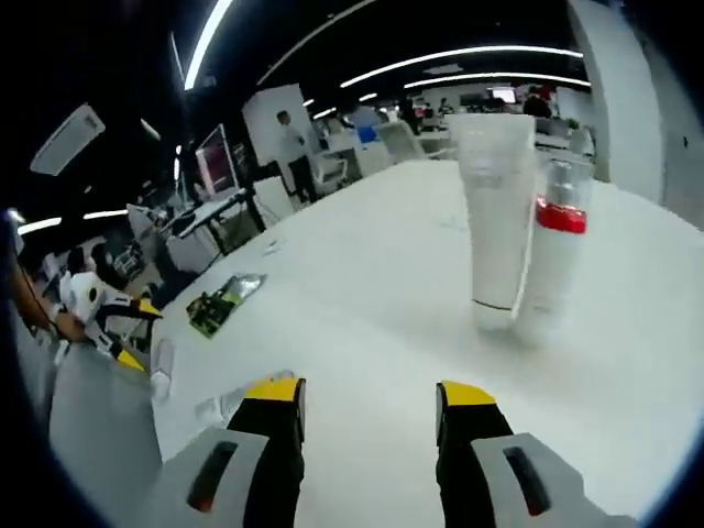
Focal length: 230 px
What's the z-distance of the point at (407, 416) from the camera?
0.159 m.
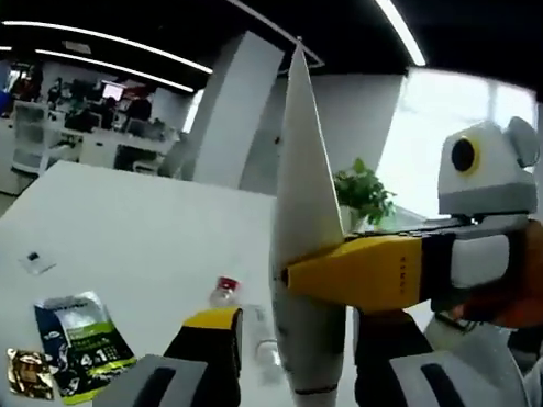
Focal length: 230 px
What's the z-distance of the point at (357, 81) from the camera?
2.704 m.
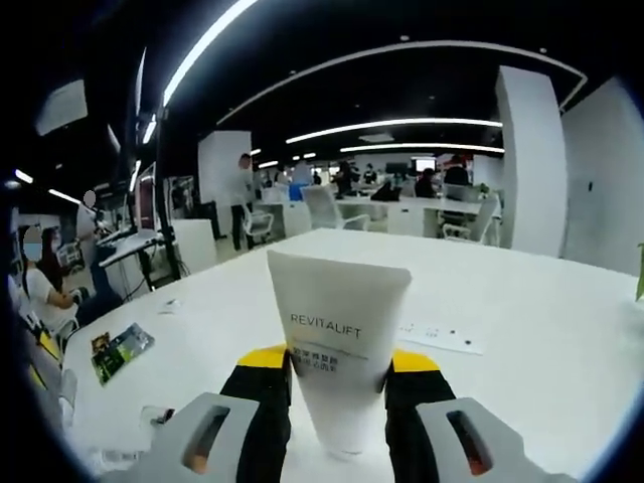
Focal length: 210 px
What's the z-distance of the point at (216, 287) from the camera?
0.472 m.
